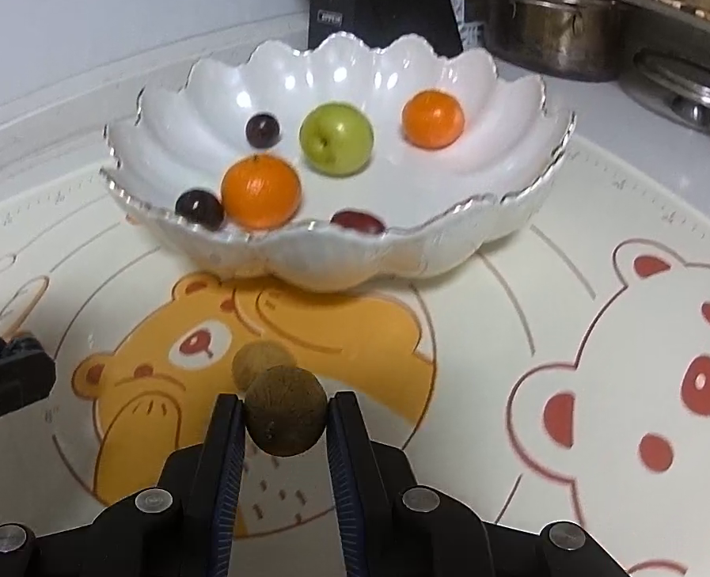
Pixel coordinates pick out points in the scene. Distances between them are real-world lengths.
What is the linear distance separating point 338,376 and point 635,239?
0.718 ft

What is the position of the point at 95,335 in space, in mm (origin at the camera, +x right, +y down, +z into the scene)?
(-139, 26, 236)

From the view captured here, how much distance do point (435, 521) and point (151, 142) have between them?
304 mm

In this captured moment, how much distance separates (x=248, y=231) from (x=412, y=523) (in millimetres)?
230

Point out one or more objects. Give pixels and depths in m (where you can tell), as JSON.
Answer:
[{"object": "brown longan", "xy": [286, 420], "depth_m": 0.110}, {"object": "loose longan", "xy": [258, 361]}]

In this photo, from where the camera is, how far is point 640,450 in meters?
0.18

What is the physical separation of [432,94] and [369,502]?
1.036 feet

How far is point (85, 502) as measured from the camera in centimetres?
16.7

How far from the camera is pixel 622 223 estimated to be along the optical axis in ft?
0.98

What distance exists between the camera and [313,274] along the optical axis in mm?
206

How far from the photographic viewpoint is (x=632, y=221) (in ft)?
0.99

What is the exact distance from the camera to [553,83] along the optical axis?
19.60 inches

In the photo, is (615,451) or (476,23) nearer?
(615,451)

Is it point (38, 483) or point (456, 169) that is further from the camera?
point (456, 169)

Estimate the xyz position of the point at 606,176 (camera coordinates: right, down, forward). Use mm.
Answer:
(203, -86, 345)

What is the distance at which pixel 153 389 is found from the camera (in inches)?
8.32

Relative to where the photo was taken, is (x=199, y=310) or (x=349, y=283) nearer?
(x=349, y=283)

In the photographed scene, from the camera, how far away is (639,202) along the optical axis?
0.32m
